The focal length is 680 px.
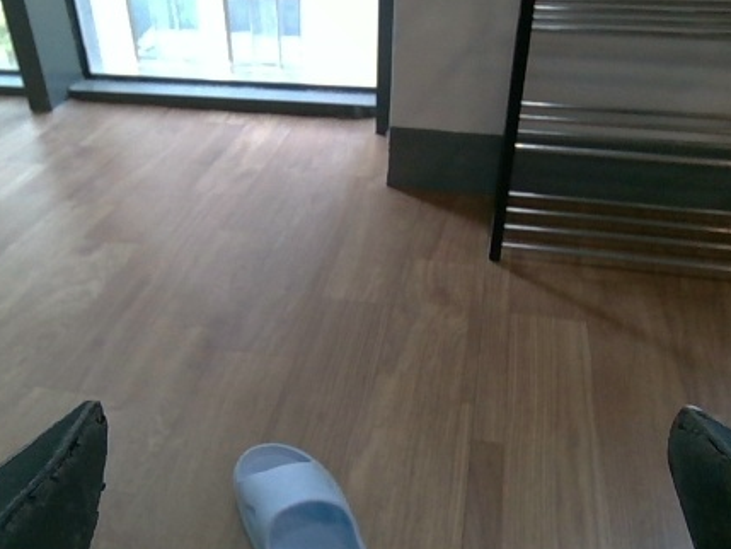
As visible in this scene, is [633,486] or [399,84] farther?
[399,84]

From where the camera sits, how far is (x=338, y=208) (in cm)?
124.1

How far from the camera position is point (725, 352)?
0.910m

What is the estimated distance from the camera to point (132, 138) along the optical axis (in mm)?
1515

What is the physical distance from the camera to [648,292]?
1.027 meters

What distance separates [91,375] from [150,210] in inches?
17.73

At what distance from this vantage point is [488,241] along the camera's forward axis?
1.149m

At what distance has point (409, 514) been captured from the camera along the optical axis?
689 mm

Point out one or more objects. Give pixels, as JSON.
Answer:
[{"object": "shoe rack", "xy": [692, 145]}]

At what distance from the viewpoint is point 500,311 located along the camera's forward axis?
38.58 inches

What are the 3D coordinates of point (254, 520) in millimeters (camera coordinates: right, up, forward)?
(-108, -239, 653)

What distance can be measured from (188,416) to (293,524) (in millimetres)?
207

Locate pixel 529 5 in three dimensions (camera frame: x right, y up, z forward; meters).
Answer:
(0.219, 0.361, 0.918)

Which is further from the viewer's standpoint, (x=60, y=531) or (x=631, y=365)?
(x=631, y=365)

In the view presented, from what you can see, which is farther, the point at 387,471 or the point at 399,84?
the point at 399,84

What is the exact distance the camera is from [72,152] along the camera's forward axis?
1.441 m

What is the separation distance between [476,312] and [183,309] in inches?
16.52

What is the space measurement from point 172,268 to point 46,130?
0.732 meters
